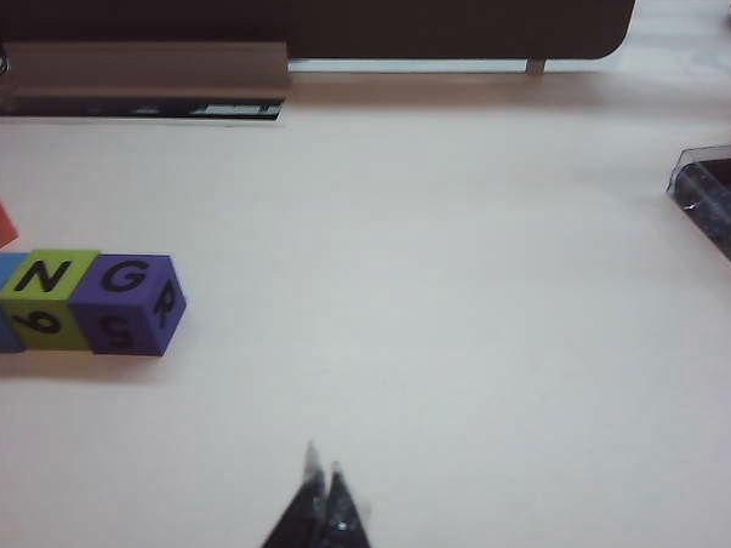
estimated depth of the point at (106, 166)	58.5 cm.
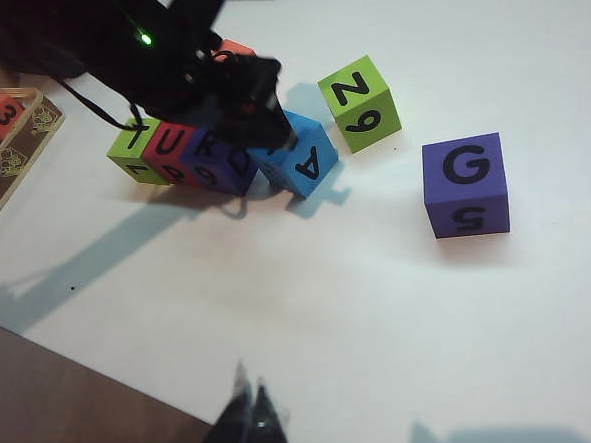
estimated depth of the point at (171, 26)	26.8 cm.
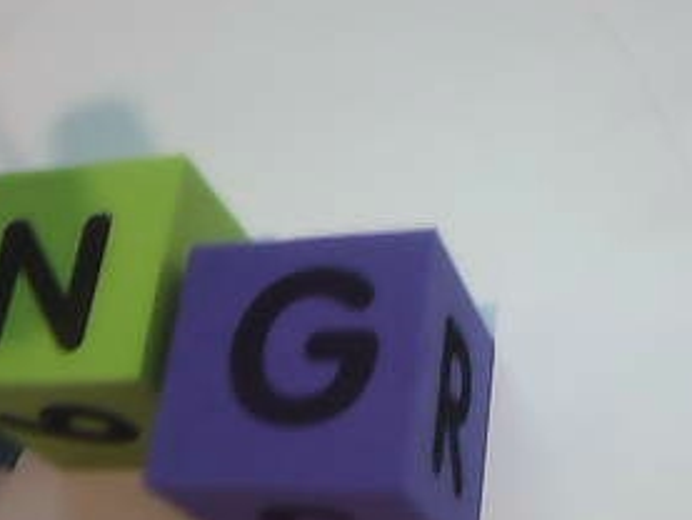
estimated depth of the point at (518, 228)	26.1 cm.
